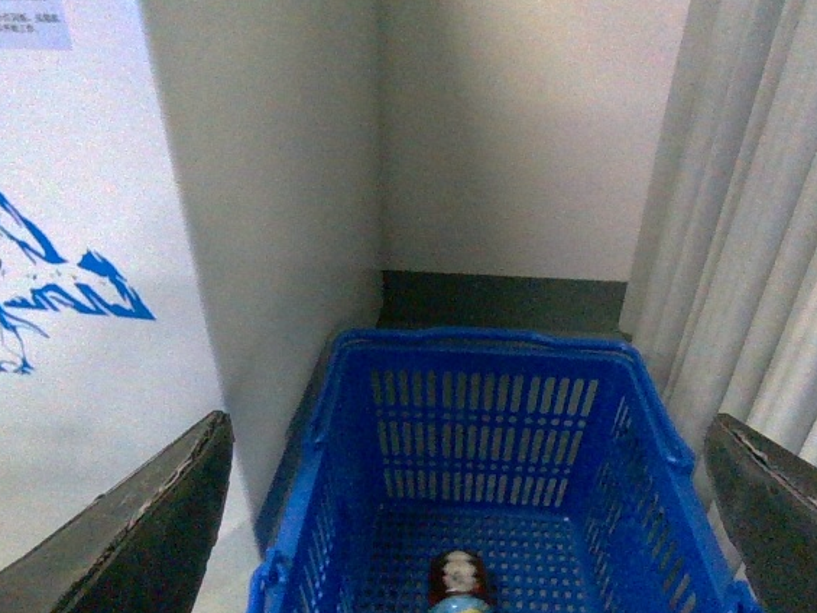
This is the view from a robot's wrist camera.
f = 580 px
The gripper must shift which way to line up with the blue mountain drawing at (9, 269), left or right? left
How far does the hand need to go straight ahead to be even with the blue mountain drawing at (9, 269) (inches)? 8.8 inches
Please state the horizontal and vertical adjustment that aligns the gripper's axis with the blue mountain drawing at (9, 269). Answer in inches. left by 9.8 inches, down by 3.2 inches
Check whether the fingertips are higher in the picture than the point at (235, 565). yes
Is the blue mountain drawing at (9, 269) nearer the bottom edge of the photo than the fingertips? no
